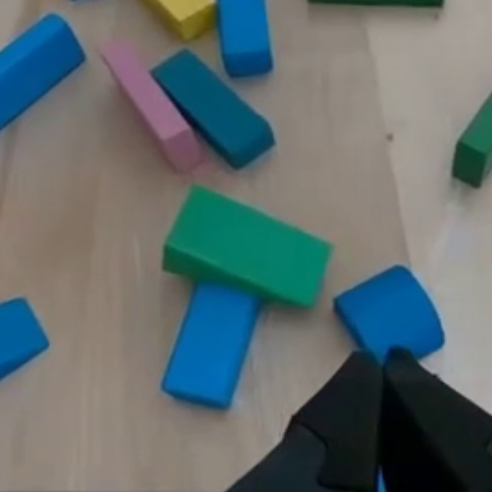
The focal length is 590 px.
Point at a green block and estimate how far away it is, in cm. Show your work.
Location: (234, 246)
Edge pixels: (173, 225), (323, 275)
Apparent size = √((323 − 173)² + (275 − 225)²) = 158 px
True size ≈ 6.1 cm
Depth = focal length × true size ÷ apparent size = 590 × 6.1 ÷ 158 = 22.8 cm
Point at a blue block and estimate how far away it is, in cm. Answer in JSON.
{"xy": [19, 75], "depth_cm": 29.3}
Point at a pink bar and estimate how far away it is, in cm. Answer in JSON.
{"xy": [168, 124], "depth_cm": 26.4}
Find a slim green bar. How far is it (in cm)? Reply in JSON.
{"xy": [489, 133], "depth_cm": 24.9}
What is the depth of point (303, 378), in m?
0.231
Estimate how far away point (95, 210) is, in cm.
27.6
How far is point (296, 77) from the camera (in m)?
0.305
